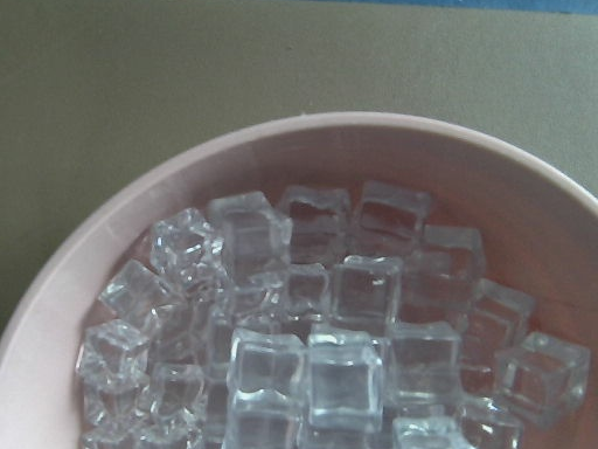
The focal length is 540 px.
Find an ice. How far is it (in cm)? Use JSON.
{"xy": [542, 374], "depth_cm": 18.4}
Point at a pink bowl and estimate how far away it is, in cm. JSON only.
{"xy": [536, 219], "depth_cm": 15.8}
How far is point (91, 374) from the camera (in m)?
0.19
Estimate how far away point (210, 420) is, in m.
0.19
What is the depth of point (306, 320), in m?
0.18
